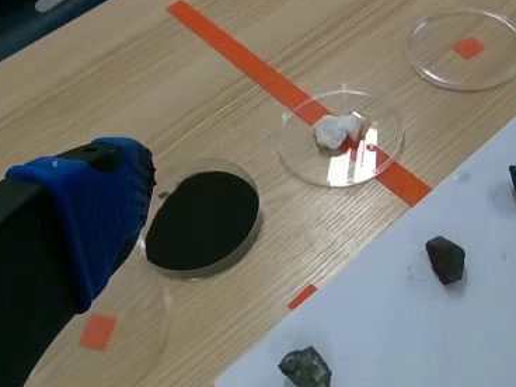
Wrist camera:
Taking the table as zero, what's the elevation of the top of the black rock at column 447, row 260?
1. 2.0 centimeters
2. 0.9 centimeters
1. 2.0 centimeters
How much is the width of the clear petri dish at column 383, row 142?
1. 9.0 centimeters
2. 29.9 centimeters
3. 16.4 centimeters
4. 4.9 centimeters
1. 9.0 centimeters
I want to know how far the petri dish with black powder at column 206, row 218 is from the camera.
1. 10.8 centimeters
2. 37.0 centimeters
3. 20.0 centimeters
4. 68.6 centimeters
2. 37.0 centimeters
